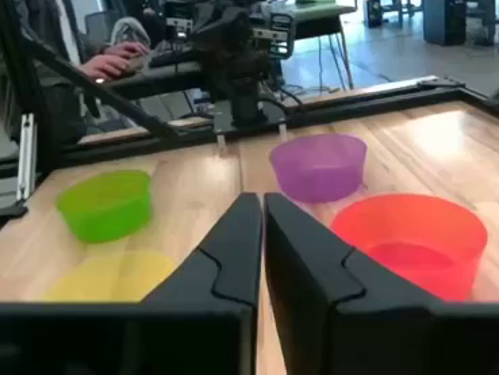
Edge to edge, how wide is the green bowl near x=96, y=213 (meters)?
0.100 meters.

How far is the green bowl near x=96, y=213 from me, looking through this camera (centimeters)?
49.9 centimeters.

